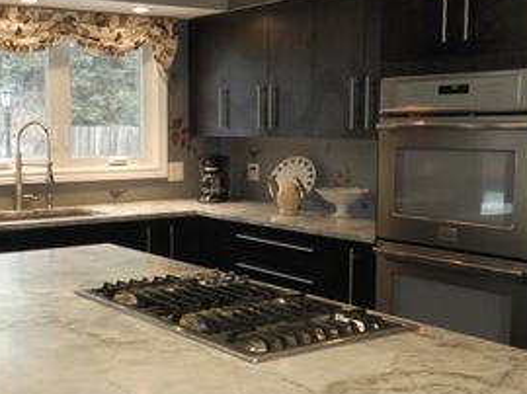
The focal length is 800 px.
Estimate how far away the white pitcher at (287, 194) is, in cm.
444.5
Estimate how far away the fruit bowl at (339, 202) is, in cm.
421.5
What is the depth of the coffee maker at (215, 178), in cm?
500.8
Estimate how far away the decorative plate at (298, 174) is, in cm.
476.2
